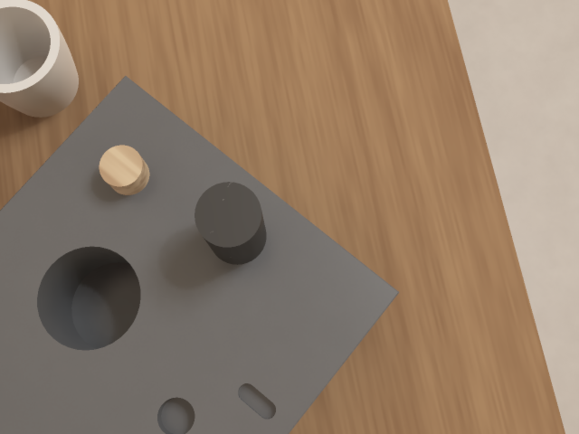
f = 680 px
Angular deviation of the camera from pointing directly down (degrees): 13
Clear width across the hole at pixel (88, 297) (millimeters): 43
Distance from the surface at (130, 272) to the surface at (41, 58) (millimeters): 130
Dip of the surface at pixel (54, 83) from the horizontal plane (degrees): 85
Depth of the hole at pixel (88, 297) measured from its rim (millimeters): 44
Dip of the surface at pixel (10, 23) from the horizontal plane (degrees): 85
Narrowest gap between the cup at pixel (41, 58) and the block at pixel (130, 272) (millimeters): 34
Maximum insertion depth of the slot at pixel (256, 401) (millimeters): 4
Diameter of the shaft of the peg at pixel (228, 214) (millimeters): 24
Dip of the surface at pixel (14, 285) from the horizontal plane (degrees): 0
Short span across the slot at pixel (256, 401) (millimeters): 7
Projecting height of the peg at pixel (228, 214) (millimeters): 42
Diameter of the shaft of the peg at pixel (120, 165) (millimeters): 18
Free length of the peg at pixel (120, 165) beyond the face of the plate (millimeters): 14
